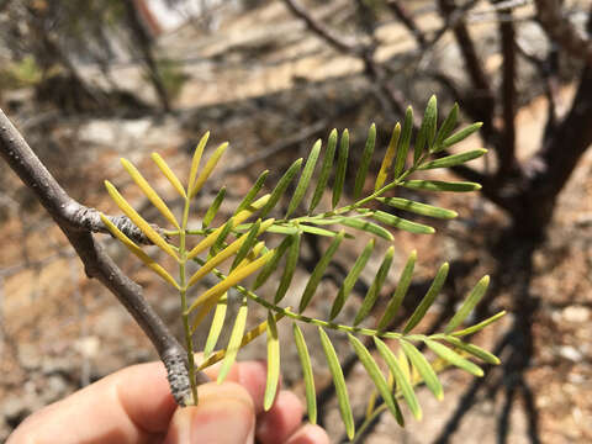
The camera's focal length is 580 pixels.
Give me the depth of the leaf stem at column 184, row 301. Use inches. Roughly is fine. 5
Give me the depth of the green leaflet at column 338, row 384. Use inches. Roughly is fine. 5
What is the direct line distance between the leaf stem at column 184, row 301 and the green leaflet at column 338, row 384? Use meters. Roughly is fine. 0.04
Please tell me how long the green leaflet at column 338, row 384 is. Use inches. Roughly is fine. 1
